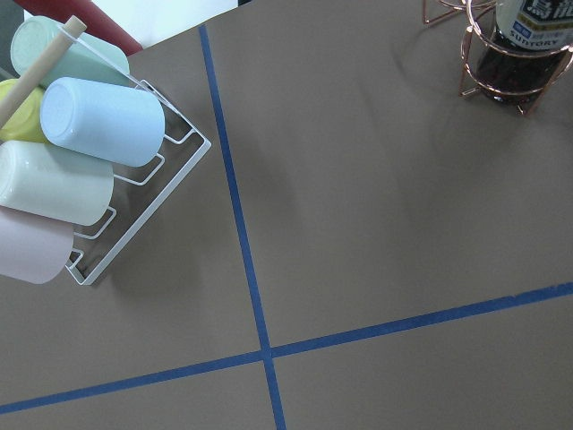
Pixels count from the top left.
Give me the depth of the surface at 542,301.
352 mm.
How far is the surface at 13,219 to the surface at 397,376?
371 mm.
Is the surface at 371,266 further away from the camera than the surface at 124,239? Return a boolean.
False
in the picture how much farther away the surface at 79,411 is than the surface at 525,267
111 mm.
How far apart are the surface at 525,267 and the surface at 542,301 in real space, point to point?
31 mm.
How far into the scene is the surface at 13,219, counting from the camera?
369 mm.
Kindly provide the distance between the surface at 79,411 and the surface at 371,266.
368 mm.
